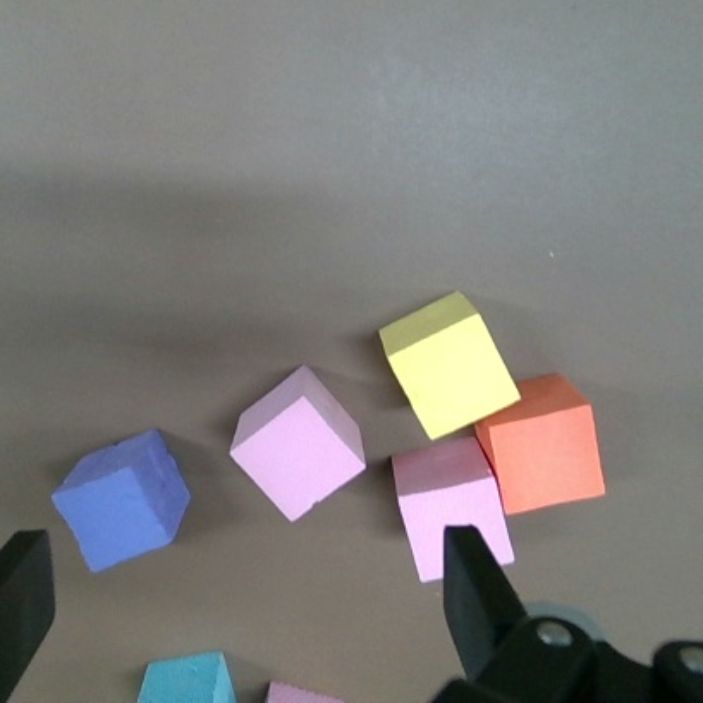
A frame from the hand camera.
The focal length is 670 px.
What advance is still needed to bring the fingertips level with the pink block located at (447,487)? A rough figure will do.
Approximately 23 centimeters.
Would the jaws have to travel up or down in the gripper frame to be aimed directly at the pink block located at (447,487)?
Down.
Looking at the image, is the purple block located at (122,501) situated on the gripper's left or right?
Left.
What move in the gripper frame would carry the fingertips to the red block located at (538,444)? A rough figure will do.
Right 16 centimeters / down 6 centimeters / forward 22 centimeters.
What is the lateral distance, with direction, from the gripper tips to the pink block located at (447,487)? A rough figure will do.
Right 11 centimeters.
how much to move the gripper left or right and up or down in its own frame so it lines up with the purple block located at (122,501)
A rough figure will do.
Left 9 centimeters / down 10 centimeters.
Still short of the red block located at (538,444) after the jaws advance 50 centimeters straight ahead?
Nope.
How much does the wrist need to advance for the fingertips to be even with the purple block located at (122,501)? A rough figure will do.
Approximately 24 centimeters.
